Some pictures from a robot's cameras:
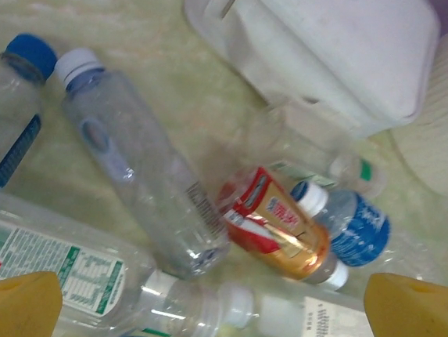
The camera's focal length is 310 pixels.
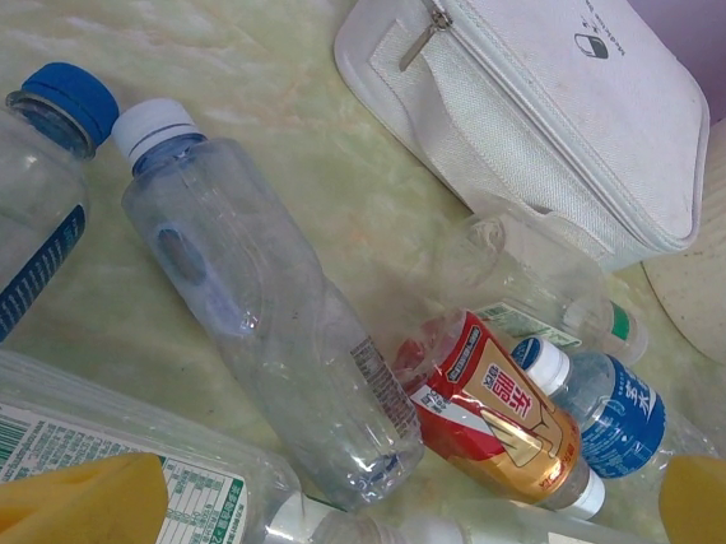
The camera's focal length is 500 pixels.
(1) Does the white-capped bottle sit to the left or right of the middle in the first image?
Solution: left
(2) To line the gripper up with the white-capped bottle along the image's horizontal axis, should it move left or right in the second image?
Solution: left
